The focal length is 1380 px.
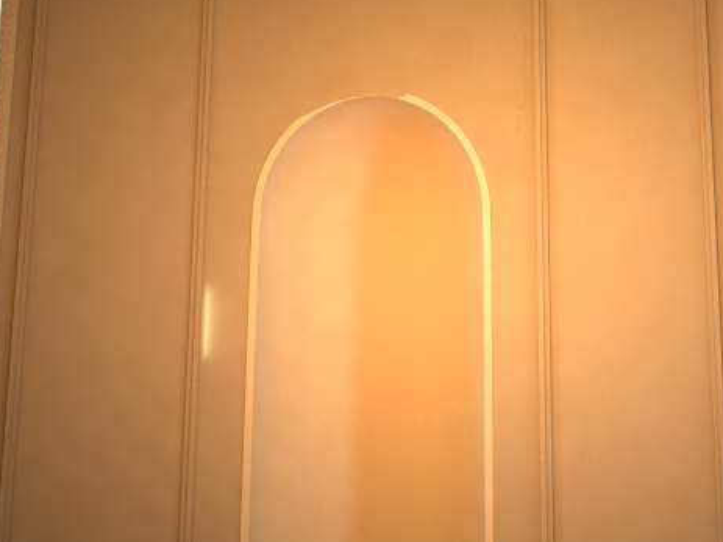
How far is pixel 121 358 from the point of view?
214 inches

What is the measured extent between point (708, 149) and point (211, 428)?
86.1 inches

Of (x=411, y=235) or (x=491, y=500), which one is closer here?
(x=491, y=500)

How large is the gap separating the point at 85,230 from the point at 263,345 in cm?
83

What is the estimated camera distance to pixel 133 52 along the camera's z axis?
5.69m

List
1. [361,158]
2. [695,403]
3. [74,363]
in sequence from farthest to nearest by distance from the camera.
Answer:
[361,158]
[74,363]
[695,403]

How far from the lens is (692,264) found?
515cm

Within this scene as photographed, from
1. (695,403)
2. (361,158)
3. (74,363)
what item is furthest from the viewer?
(361,158)

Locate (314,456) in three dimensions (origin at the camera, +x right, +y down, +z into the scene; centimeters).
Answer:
(-19, 77, 578)

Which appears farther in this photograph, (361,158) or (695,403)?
(361,158)

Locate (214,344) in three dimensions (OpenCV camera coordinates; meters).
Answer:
(-0.57, 0.29, 5.49)

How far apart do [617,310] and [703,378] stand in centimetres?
43

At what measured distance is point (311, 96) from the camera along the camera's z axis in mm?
5709

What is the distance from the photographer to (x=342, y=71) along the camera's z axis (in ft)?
18.8

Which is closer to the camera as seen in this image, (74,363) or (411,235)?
(74,363)

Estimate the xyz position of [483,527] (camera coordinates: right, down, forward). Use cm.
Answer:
(47, 99, 539)

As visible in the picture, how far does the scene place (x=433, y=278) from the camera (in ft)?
19.4

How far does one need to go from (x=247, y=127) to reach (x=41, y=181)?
83 cm

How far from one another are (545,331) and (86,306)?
177 centimetres

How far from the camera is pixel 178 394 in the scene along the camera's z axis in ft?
17.9

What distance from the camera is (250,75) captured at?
5727 millimetres

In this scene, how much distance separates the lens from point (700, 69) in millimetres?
5260

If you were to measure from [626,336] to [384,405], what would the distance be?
1.17m
